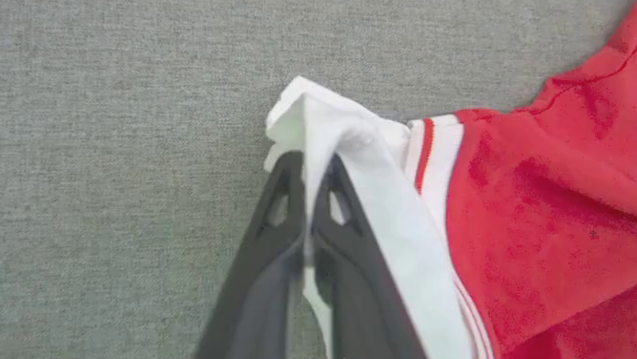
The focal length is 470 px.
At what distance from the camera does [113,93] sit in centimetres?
16.3

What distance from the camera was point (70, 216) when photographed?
0.158 m

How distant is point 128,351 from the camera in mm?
163

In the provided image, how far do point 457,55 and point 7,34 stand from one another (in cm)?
17.7

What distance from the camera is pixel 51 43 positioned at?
0.158 meters

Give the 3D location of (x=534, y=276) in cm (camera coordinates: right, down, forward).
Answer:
(8.4, 3.7, 19.0)

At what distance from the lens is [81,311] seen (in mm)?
159

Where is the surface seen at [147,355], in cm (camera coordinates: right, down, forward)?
(-6.0, 6.1, 16.5)

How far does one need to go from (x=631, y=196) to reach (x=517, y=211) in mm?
49

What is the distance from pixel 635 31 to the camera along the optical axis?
0.216 meters

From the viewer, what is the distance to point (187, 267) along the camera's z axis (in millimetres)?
168

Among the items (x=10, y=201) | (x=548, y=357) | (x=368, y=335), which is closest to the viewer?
(x=368, y=335)

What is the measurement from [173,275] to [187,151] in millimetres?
45

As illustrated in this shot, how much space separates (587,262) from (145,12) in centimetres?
20.1

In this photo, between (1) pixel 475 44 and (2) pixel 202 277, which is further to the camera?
(1) pixel 475 44

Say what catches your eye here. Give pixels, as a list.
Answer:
- white sleeve (351, 158)

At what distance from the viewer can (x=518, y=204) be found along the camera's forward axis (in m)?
0.192

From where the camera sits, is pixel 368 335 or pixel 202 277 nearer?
pixel 368 335
